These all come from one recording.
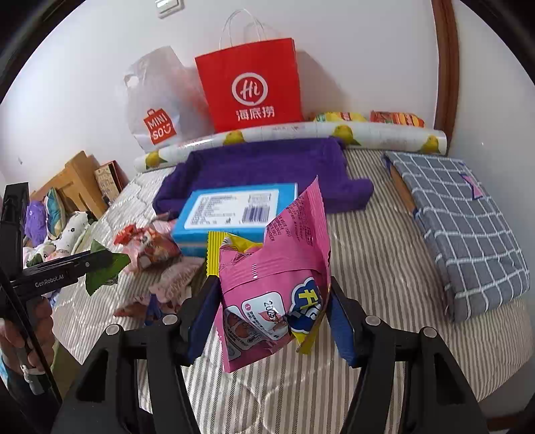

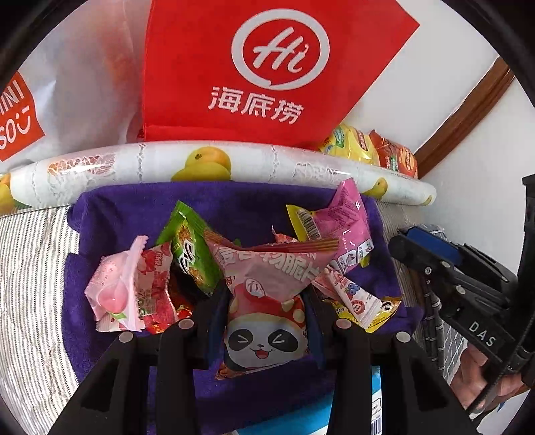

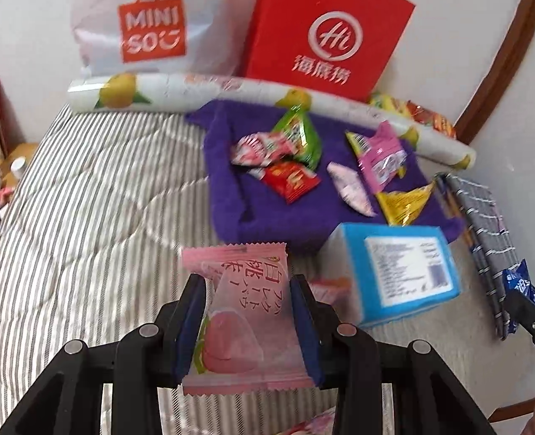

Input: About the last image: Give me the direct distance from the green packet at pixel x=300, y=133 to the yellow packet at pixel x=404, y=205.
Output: around 16.4 centimeters
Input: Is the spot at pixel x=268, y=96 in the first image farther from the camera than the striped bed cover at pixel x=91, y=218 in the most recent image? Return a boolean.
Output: true
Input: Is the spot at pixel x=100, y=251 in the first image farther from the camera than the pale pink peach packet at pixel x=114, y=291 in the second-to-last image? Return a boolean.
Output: true
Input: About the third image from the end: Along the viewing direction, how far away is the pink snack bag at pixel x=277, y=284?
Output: around 8.6 centimeters
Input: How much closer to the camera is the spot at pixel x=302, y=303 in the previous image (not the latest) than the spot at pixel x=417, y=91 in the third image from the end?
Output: 30.9 centimeters
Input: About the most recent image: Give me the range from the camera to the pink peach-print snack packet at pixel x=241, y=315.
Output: around 9.4 centimeters
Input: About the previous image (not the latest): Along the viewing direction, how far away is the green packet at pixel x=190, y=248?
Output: around 13.1 centimeters
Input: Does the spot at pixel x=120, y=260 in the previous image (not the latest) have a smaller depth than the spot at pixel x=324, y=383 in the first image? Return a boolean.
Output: true
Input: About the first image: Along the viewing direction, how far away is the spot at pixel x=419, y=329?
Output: around 16.0 centimeters
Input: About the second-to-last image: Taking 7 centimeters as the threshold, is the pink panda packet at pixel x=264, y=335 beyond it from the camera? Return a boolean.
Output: true
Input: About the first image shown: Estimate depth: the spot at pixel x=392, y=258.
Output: around 22.9 centimeters
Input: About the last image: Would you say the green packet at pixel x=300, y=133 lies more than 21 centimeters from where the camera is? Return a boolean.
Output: true
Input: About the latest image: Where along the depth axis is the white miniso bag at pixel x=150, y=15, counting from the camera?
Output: around 22.3 centimeters
